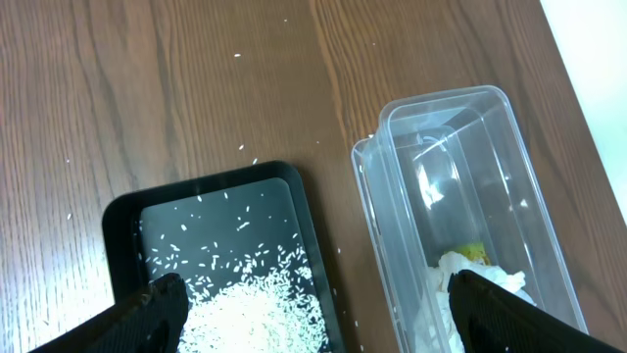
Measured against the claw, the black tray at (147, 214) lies left.
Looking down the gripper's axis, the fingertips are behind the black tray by 20.3 centimetres.
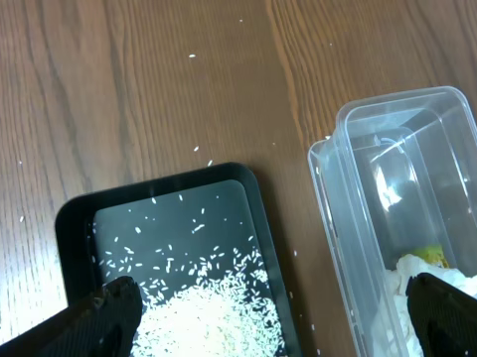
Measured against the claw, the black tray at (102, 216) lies left.
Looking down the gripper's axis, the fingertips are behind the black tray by 20.4 centimetres.
